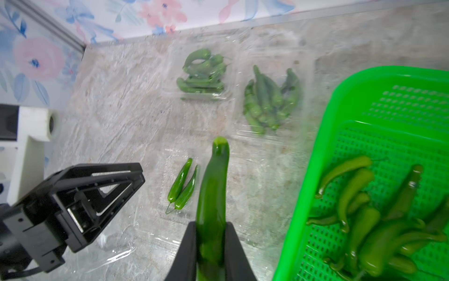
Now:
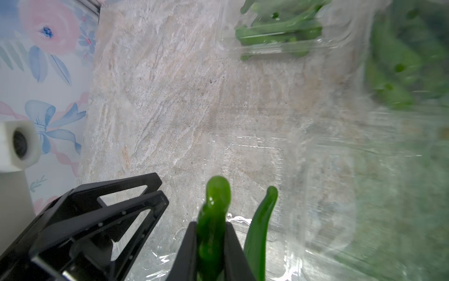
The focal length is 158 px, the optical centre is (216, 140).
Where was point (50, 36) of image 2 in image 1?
[37, 66]
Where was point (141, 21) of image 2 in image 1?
[116, 64]
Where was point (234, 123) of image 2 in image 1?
[173, 141]
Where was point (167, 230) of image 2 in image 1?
[116, 227]
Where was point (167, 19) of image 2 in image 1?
[135, 65]
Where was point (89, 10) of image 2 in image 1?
[76, 48]
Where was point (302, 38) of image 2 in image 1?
[213, 91]
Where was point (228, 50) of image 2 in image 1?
[172, 93]
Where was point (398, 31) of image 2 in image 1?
[255, 93]
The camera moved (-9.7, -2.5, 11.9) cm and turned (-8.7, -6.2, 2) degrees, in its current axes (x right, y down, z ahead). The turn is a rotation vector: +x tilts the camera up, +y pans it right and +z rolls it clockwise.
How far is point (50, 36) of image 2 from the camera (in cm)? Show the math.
In image 1: (37, 66)
Lens distortion: small, but non-square pixels can throw off triangulation
Depth by eye: about 44.1 cm
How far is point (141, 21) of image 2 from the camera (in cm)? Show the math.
In image 1: (116, 64)
Lens distortion: small, but non-square pixels can throw off triangulation
Depth by eye: about 40.5 cm
